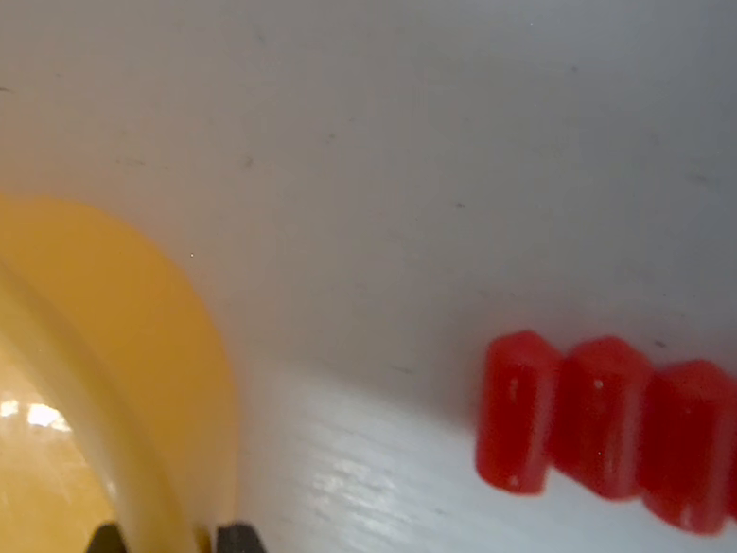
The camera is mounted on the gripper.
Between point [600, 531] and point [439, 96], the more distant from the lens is point [600, 531].
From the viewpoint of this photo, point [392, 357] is 12.9 cm away.
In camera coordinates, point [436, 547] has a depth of 13.9 cm.
